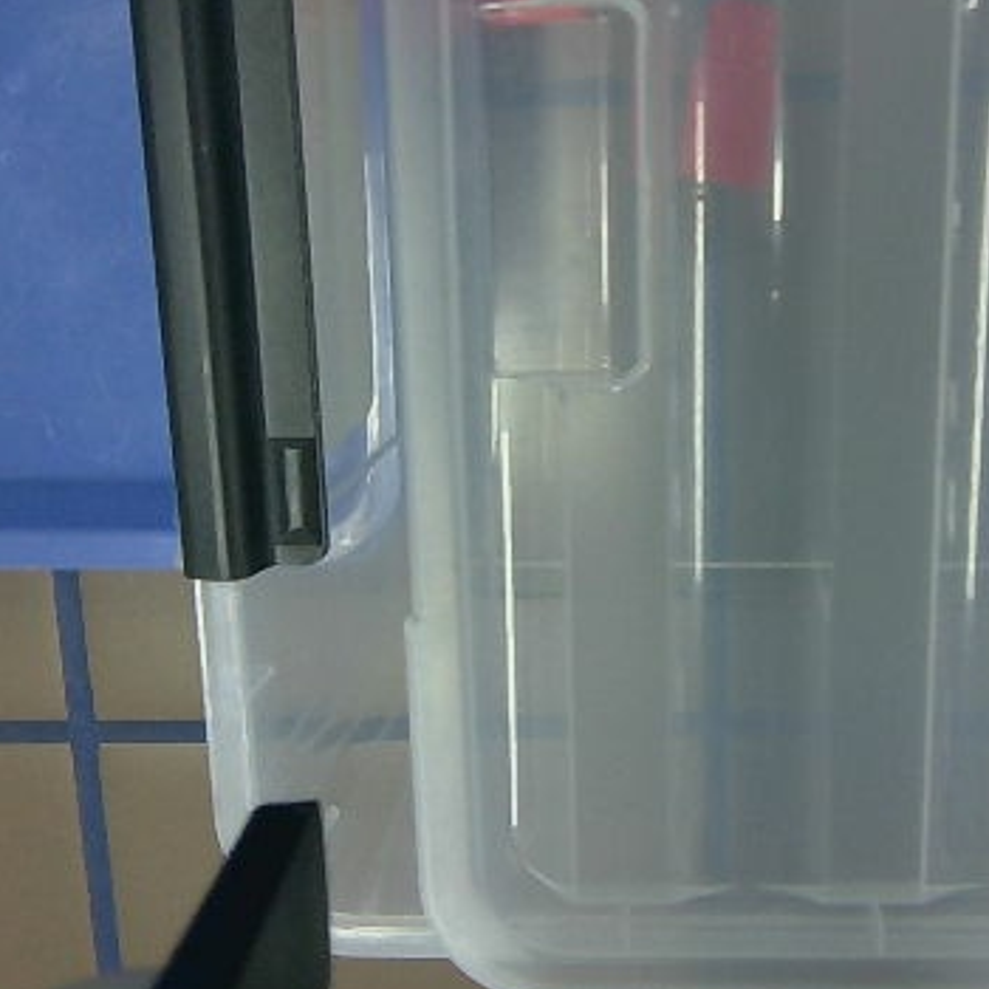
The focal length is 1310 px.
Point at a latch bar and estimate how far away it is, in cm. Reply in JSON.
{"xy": [224, 182], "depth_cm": 28.5}
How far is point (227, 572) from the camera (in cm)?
30.0
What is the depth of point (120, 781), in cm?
50.9
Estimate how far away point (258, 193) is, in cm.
28.8
